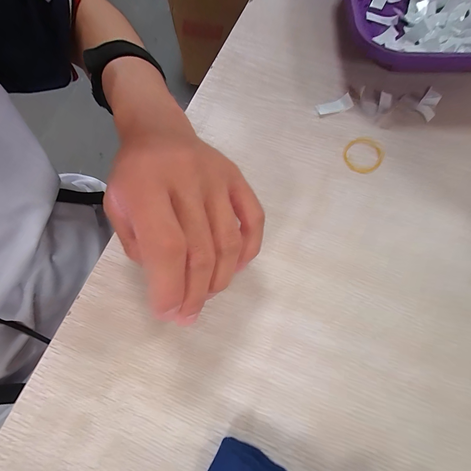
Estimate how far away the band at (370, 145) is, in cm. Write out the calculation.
Opposite edges: (342, 155), (384, 155)
True size ≈ 3.7 cm
Size in pixels = 384 − 342 = 42 px
Focal length ≈ 240 px
Depth = focal length × true size / size in pixels = 240 × 3.7 / 42 = 21.1 cm
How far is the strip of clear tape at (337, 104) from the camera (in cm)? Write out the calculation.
Opposite edges: (318, 114), (352, 99)
True size ≈ 3.5 cm
Size in pixels = √((352 − 318)² + (114 − 99)²) = 37 px
Depth = focal length × true size / size in pixels = 240 × 3.5 / 37 = 22.7 cm
